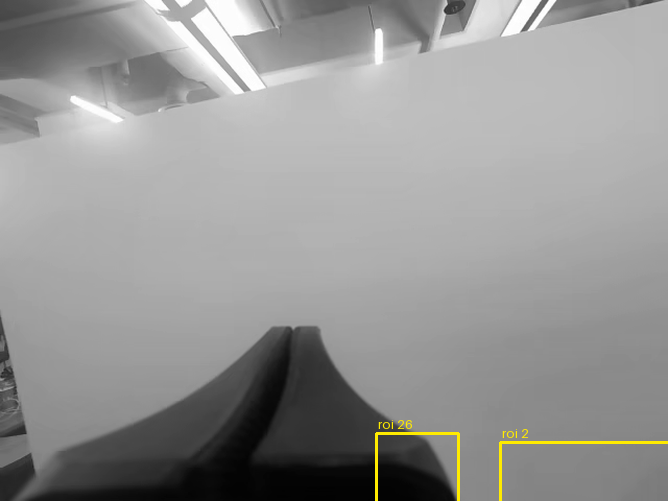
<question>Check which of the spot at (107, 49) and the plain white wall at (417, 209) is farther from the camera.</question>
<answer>the spot at (107, 49)</answer>
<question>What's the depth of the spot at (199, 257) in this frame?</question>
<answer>0.502 m</answer>
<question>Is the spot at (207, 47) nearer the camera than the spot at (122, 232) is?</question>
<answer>no</answer>
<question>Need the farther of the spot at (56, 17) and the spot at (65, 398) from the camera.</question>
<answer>the spot at (56, 17)</answer>
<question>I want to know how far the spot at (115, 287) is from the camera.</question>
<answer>0.517 m</answer>
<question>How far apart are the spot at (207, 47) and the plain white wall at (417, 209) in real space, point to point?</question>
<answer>2.385 m</answer>
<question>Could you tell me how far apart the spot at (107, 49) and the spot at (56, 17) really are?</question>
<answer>0.327 m</answer>
